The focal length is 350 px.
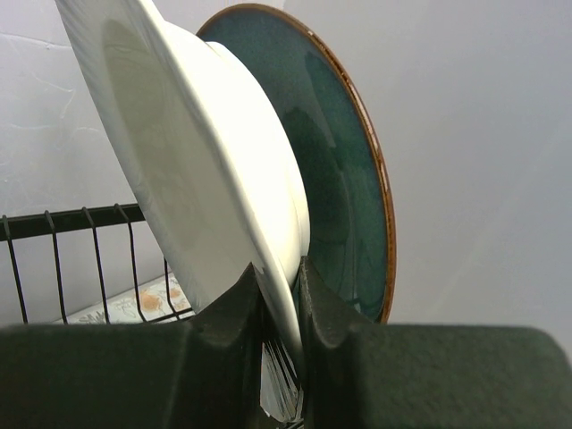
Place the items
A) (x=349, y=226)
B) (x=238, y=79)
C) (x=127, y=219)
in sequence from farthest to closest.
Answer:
(x=127, y=219) → (x=349, y=226) → (x=238, y=79)

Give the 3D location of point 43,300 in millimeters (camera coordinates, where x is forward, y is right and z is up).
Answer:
(440, -308, -104)

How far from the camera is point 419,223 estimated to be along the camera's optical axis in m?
0.458

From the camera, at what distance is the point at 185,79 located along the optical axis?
3.42 inches

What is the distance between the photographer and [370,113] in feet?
1.515

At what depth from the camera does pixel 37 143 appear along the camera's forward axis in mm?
351

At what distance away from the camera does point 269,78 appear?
150 mm

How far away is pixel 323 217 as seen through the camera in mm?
147

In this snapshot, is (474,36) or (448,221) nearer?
(474,36)

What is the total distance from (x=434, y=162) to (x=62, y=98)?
0.416m

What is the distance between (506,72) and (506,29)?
0.041m

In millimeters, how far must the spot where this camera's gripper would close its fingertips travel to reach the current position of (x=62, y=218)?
175

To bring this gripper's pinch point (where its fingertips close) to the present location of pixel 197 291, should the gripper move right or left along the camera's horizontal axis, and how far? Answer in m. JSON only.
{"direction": "left", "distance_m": 0.053}

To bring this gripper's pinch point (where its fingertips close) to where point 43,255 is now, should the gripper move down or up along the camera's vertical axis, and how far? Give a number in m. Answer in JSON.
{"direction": "down", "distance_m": 0.025}

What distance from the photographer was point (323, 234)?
0.487 feet

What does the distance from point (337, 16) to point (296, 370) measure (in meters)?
0.475

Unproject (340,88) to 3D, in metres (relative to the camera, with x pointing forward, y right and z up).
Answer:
(0.124, 0.019, 0.046)

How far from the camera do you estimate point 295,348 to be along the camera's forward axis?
10.0cm

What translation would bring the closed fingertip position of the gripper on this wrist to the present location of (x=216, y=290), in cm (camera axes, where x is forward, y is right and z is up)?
(4.8, -3.8, -2.1)

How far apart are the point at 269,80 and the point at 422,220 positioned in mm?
361

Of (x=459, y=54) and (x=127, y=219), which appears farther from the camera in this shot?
(x=459, y=54)

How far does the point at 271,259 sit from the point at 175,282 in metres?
0.489

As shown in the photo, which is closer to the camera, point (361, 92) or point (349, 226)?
point (349, 226)

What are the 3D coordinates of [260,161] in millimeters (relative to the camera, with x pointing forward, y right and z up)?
(110, -8, 18)

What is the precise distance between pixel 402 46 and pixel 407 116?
81 millimetres

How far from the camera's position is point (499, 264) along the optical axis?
0.409 metres

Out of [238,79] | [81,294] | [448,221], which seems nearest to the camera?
[238,79]
